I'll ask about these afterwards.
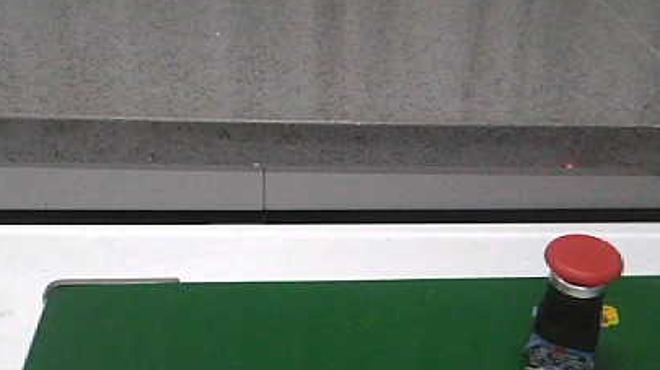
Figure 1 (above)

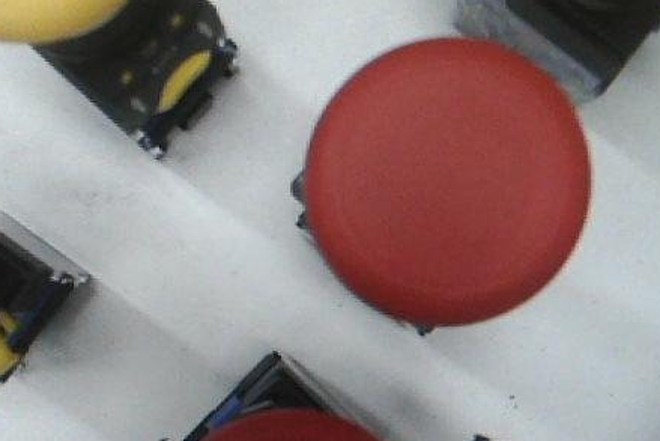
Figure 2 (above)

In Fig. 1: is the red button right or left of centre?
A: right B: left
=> A: right
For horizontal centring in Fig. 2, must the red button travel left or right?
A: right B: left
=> B: left
